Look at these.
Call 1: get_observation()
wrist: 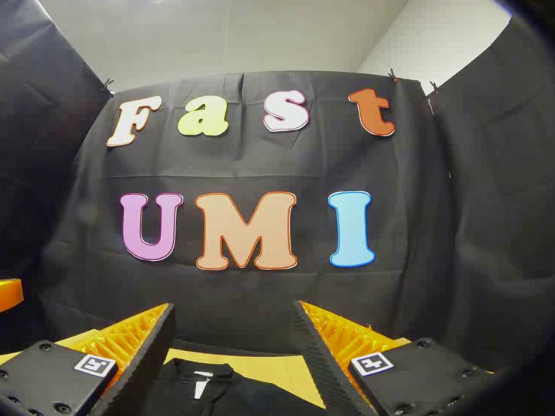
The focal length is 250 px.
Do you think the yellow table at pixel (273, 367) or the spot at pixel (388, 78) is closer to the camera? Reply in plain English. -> The yellow table at pixel (273, 367).
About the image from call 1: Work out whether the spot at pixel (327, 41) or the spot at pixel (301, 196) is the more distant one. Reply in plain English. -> It's the spot at pixel (327, 41).
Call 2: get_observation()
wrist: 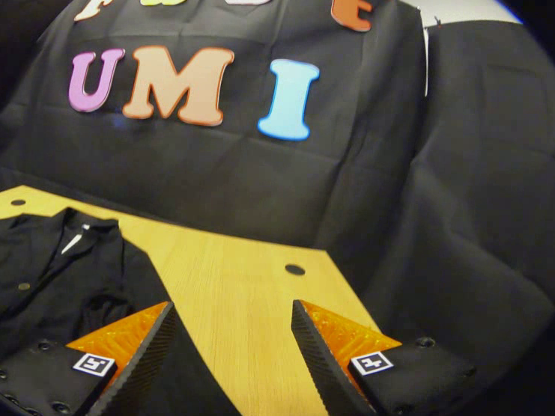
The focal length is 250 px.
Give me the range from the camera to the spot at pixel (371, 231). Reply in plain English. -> Maybe 35.8 inches.
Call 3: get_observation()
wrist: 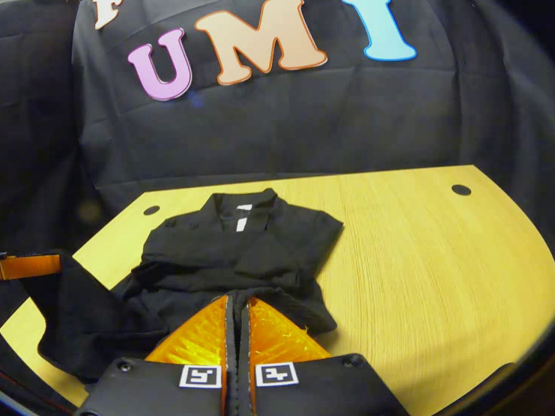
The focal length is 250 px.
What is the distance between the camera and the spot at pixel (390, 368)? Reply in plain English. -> 7.7 inches or so.
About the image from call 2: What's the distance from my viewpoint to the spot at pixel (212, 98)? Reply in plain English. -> 29.3 inches or so.
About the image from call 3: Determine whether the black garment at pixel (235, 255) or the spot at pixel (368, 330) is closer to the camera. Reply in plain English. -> Going with the spot at pixel (368, 330).
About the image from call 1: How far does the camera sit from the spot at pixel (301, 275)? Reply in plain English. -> I'd estimate 33.1 inches.
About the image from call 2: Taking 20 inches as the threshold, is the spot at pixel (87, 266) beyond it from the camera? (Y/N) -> N
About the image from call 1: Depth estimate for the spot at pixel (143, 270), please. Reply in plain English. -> It's roughly 32.7 inches from the lens.
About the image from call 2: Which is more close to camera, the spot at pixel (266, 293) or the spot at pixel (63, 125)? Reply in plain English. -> The spot at pixel (266, 293) is closest.
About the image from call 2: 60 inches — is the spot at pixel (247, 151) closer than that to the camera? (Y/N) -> Y
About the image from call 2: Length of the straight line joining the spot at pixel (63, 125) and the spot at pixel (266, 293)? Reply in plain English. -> The distance is about 42.2 inches.
